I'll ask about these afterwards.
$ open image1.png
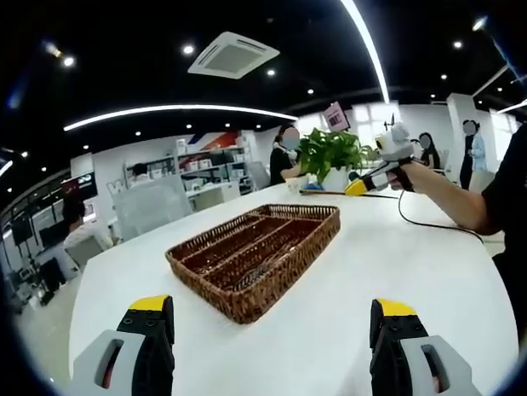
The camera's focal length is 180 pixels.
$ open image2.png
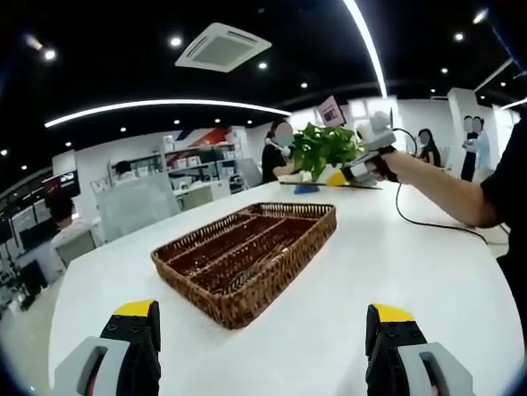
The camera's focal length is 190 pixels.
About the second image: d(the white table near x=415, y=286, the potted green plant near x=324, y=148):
64 centimeters
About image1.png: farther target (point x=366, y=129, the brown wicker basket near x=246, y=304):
point x=366, y=129
